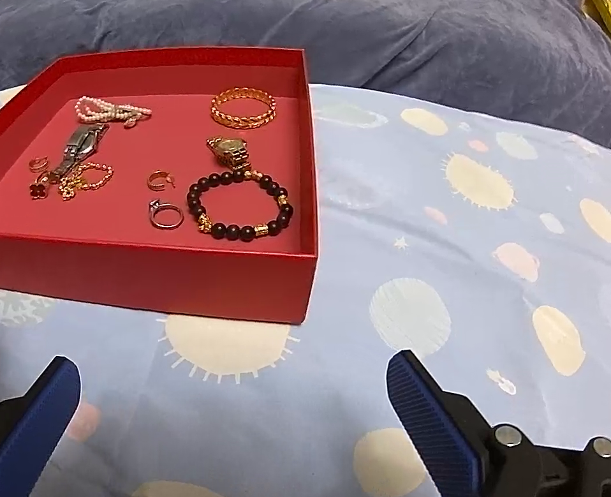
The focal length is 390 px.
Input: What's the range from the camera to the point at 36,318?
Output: The point at 36,318 has a depth from the camera of 0.169 m.
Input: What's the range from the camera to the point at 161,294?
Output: The point at 161,294 has a depth from the camera of 0.172 m.
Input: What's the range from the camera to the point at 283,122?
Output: The point at 283,122 has a depth from the camera of 0.313 m.
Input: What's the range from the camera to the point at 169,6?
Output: The point at 169,6 has a depth from the camera of 0.659 m.
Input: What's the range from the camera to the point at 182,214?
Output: The point at 182,214 has a depth from the camera of 0.229 m.
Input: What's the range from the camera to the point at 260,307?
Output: The point at 260,307 has a depth from the camera of 0.178 m.
